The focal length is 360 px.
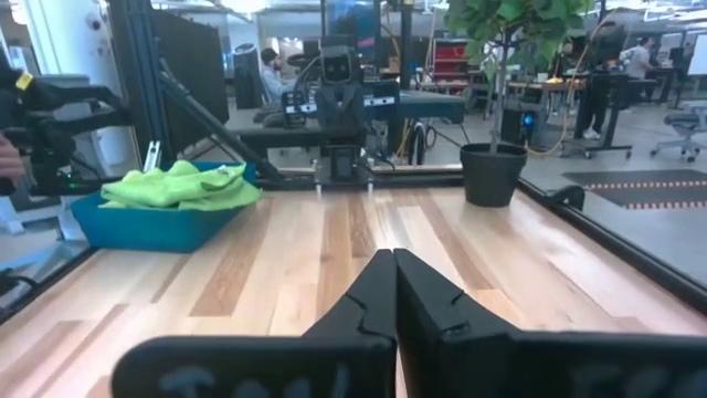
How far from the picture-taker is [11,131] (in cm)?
67.4

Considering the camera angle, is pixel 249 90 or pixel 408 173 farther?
pixel 249 90

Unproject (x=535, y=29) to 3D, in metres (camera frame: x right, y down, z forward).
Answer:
(0.259, -0.248, 0.511)

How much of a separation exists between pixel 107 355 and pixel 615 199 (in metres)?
3.691

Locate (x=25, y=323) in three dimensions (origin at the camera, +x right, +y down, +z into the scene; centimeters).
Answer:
(-33.7, 12.4, 36.4)

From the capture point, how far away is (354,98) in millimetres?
540

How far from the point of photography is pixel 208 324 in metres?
0.361

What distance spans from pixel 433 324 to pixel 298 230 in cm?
51.5

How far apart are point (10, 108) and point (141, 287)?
521mm

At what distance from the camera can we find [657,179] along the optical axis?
3.509m

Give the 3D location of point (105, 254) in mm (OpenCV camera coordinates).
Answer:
(-349, 73, 497)

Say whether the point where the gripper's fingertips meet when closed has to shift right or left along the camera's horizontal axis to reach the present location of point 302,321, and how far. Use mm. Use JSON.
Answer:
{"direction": "left", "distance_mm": 64}

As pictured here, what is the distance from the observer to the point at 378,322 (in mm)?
63

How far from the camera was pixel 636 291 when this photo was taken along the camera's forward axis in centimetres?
40.7

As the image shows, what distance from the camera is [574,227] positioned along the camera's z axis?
57.0 cm

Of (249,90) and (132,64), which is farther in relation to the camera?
(249,90)

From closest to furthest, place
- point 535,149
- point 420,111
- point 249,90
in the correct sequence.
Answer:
point 420,111, point 249,90, point 535,149

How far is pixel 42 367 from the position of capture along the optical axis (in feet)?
1.017

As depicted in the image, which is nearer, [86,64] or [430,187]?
[430,187]

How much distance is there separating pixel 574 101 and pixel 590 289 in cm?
488.0

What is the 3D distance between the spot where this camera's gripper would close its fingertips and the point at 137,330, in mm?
351

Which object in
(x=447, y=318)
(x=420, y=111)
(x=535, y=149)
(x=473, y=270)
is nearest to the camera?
(x=447, y=318)

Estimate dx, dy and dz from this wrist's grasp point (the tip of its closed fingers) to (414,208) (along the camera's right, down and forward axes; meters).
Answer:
(0.099, -0.007, 0.547)

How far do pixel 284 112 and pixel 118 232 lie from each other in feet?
0.974

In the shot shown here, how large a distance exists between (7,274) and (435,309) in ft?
1.674

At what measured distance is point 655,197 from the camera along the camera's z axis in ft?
10.075

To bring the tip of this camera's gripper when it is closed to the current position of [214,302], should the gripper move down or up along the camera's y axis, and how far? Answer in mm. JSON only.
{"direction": "down", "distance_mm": 92}
